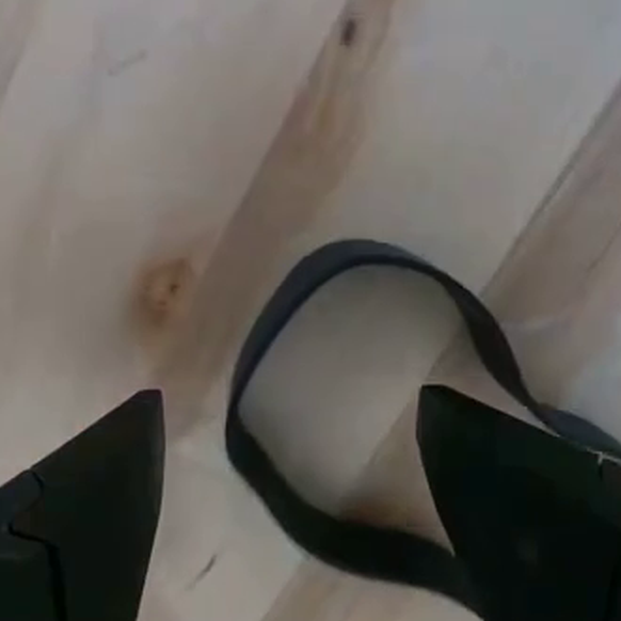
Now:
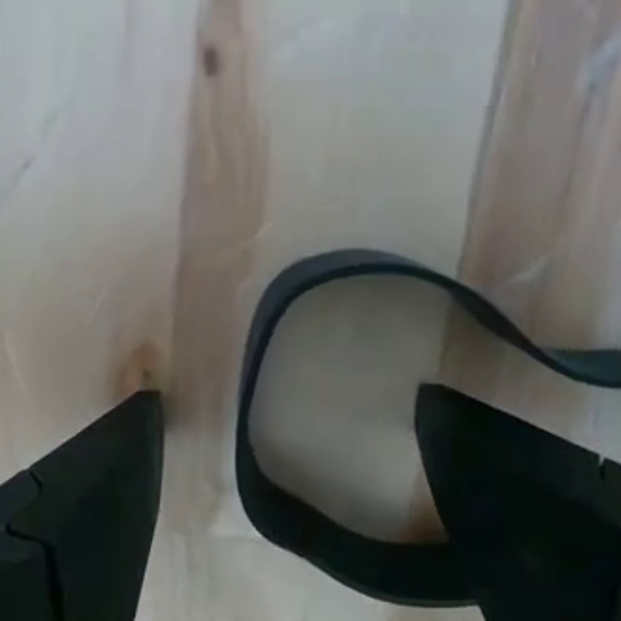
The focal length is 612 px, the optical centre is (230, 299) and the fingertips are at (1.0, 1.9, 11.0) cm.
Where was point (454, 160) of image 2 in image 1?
[514, 205]
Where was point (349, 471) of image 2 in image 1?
[310, 437]
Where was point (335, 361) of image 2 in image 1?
[341, 338]
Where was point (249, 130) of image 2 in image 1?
[357, 101]
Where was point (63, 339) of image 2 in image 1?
[108, 230]
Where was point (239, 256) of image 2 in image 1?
[301, 212]
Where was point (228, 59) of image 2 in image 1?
[364, 36]
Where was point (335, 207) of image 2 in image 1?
[399, 205]
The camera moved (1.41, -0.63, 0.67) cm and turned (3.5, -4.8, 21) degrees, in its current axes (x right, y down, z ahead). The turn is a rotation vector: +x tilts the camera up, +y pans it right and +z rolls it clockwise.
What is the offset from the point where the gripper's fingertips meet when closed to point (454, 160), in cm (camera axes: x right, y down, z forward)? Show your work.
In image 1: (514, 205)
Lens distortion: small
Without the rotation = (514, 205) rotated by (-3.5, 4.8, -21) degrees = (525, 132)
Disparity in x = 525 - 454 = 71 px
Pixels from centre = 525 - 230 = 295 px
Depth = (focal length * move right - pixels from centre * move ahead) / disparity = (612 * 1.41 - 295 * 0.67) / 71 = (862.92 - 197.65) / 71 = 665.27 / 71 = 9.4 cm
Right of the camera = (x - centre x) * depth / focal length = (454 - 230) * 9.4 / 612 = 3.4 cm
Down from the camera = (y - centre y) * depth / focal length = (160 - 299) * 9.4 / 612 = -2.1 cm
From the fingertips = (right, down, depth) - fingertips = (3.4, -2.1, 9.4) - (1.0, 1.9, 11.0) = (2.4, -4.0, -1.6) cm
Between the fingers? no
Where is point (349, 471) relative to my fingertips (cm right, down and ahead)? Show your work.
In image 1: (310, 437)
Lens distortion: small
Without the rotation = (310, 437) rotated by (-3.5, 4.8, -21) degrees = (416, 430)
Disparity in x = 416 - 349 = 67 px
Pixels from centre = 416 - 230 = 186 px
Depth = (focal length * move right - pixels from centre * move ahead) / disparity = (612 * 1.41 - 186 * 0.67) / 67 = (862.92 - 124.62) / 67 = 738.3 / 67 = 11.0 cm
Right of the camera = (x - centre x) * depth / focal length = (349 - 230) * 11.0 / 612 = 2.1 cm
Down from the camera = (y - centre y) * depth / focal length = (471 - 299) * 11.0 / 612 = 3.1 cm
From the fingertips = (right, down, depth) - fingertips = (2.1, 3.1, 11.0) - (1.0, 1.9, 11.0) = (1.1, 1.2, 0.0) cm
Between the fingers? maybe
